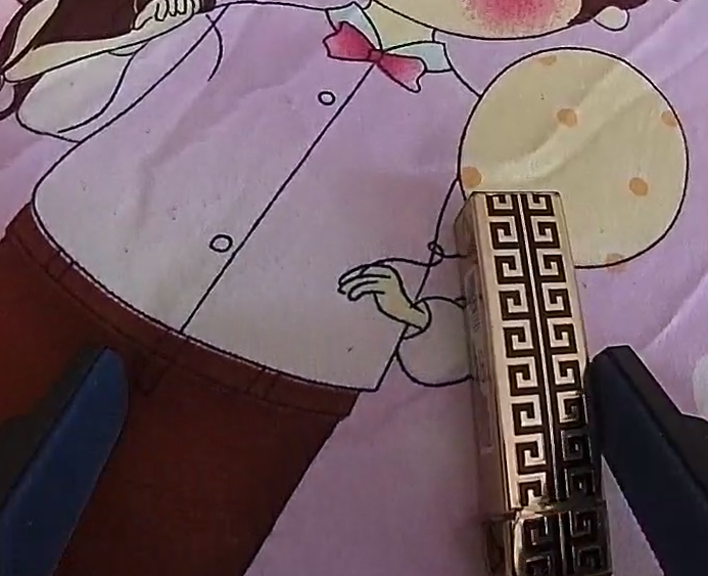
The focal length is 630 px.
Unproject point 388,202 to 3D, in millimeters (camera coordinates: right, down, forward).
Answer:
(7, -18, 134)

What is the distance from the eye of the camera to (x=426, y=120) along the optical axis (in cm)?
14.2

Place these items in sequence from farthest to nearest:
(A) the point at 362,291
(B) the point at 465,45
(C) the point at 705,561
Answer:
(B) the point at 465,45 → (A) the point at 362,291 → (C) the point at 705,561

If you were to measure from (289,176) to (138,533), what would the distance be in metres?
0.079

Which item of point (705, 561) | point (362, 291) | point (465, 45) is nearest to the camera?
point (705, 561)

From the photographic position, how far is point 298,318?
12.3 cm

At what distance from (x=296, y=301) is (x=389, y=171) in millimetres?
36

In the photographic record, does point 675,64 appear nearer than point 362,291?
No

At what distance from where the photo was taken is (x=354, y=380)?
0.394ft

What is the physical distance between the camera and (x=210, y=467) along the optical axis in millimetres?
111

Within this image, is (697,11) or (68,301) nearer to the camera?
(68,301)

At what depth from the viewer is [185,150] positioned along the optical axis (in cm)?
13.0

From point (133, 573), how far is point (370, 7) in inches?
5.52

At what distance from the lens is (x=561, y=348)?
11.8 centimetres

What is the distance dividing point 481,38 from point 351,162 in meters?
0.052

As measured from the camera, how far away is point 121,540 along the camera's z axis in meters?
0.104

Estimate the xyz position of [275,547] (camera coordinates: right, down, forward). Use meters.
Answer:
(-0.014, 0.048, 0.108)

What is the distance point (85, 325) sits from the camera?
0.115 metres

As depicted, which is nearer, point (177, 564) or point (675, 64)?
point (177, 564)

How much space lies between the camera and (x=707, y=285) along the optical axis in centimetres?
13.7

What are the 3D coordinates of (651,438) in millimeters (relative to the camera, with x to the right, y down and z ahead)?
(47, 26, 91)

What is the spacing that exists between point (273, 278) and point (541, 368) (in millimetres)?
55

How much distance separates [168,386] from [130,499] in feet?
0.076
